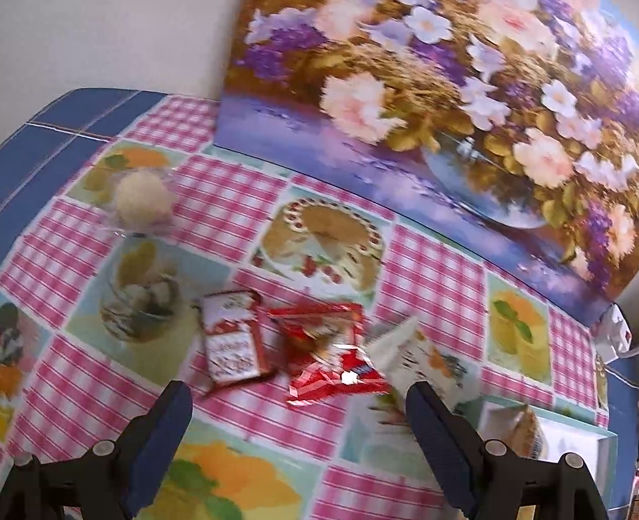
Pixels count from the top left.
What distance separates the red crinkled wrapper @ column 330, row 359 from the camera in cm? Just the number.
19.0

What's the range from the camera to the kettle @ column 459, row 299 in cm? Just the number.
Kettle not found.

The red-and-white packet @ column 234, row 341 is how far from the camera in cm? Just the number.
20.1

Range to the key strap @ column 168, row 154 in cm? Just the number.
Can't see any key strap.

